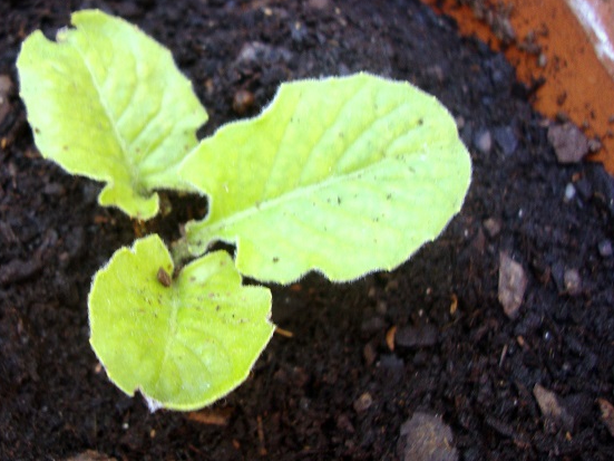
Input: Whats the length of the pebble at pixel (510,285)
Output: 1.2cm
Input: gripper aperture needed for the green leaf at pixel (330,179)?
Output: 3.8cm
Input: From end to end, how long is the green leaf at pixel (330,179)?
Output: 5.4cm
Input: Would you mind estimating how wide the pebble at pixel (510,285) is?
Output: 0.6cm
